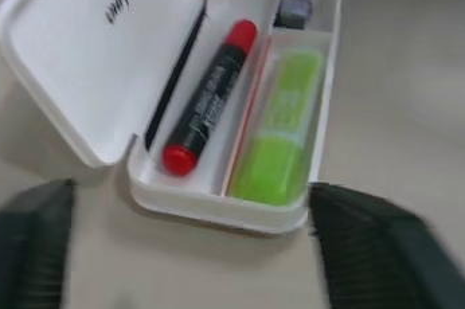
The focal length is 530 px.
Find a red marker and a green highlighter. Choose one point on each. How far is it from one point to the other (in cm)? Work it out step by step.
Red marker: pixel (206, 97), depth ≈ 27.1 cm
Green highlighter: pixel (281, 125), depth ≈ 25.5 cm
Gap across the image ≈ 3.8 cm
Depth gap = 27.1 − 25.5 = 1.6 cm
Total distance = √(gap across the image² + depth gap²) = √(3.8² + 1.6²) = 4.1 cm
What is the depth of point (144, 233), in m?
0.252
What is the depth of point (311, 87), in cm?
27.0
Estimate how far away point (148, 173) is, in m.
0.264
